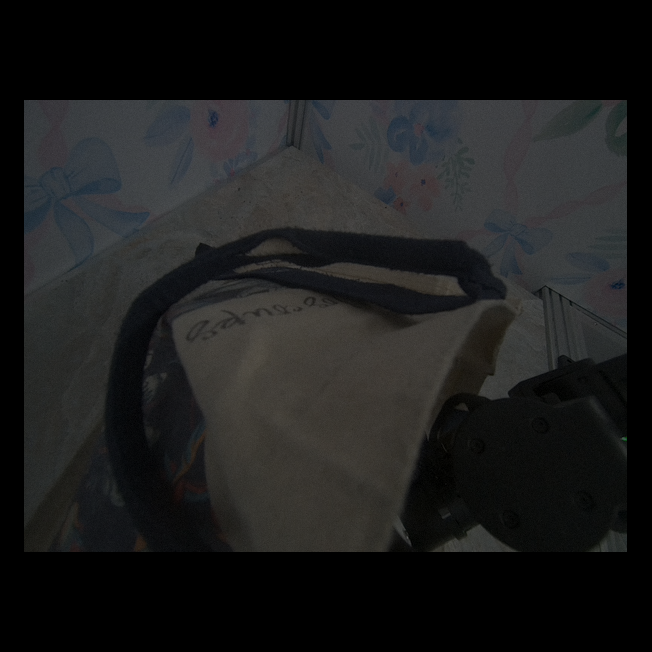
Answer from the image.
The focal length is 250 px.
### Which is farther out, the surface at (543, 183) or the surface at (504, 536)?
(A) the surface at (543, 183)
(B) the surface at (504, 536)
A

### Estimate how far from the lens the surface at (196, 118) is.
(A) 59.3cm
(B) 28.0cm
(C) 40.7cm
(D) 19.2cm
C

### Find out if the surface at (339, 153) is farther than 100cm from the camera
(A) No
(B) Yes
A

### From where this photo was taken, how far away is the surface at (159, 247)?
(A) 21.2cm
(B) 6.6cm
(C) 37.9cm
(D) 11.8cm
C

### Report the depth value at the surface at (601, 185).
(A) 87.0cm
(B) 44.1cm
B

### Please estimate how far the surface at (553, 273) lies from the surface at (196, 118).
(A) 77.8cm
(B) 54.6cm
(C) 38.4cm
A

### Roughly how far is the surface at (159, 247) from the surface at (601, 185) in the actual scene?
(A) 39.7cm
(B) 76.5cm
B

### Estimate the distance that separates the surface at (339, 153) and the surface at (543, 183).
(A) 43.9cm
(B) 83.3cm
A

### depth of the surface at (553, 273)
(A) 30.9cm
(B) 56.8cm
B

